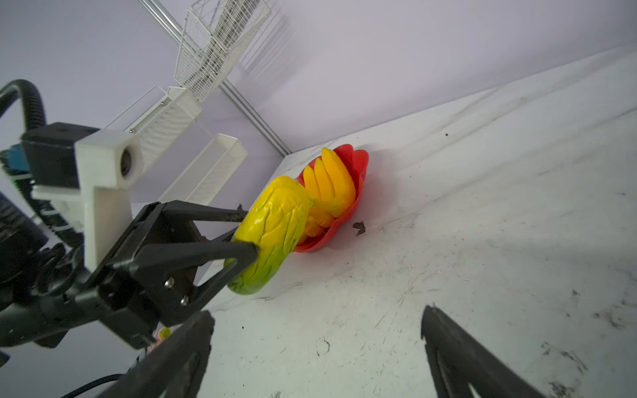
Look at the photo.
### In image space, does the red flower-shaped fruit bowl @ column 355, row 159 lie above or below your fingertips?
above

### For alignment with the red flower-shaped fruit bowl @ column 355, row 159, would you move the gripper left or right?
right

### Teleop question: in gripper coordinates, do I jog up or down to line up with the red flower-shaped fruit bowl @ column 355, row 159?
down

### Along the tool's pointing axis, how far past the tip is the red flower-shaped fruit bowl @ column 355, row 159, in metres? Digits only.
0.353

